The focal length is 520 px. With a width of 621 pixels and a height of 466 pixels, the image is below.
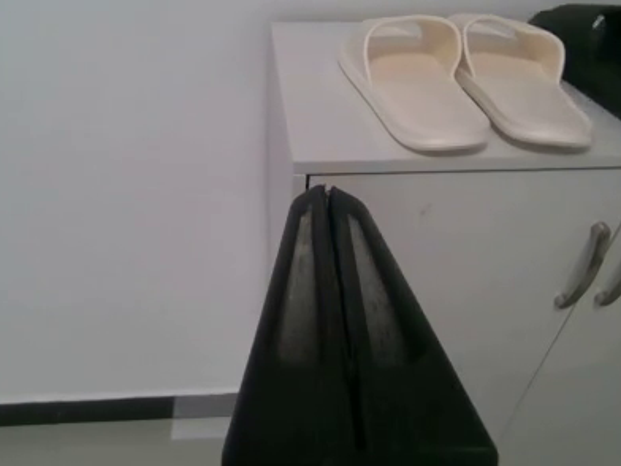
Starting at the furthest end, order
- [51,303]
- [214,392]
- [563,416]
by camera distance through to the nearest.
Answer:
1. [214,392]
2. [51,303]
3. [563,416]

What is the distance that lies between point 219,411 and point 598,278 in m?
0.785

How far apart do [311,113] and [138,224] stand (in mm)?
428

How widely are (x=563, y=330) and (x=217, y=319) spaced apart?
1.814 ft

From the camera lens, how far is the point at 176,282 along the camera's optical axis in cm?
82.8

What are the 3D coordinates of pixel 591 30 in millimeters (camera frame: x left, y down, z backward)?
(-254, -183, -475)

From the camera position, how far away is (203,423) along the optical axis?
104.8 cm

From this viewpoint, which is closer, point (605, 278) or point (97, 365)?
point (605, 278)

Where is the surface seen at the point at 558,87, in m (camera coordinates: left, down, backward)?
(-0.213, -0.126, -0.454)

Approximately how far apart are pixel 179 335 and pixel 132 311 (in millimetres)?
100

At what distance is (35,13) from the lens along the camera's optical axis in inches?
21.98

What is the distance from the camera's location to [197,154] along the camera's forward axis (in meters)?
0.690

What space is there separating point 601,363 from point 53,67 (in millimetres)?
725

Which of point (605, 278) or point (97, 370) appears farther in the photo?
point (97, 370)

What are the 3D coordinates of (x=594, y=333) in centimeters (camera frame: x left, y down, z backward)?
(-29.8, 10.6, -55.6)

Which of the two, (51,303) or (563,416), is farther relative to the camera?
(51,303)

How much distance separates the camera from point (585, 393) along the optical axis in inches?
25.23

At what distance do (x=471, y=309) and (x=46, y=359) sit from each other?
0.763 meters

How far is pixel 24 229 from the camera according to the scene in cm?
72.4

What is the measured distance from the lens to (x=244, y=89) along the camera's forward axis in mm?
646

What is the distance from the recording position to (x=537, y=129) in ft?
1.285

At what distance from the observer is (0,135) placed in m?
0.635

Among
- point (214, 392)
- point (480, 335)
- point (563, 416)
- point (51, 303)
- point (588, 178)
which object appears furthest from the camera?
point (214, 392)
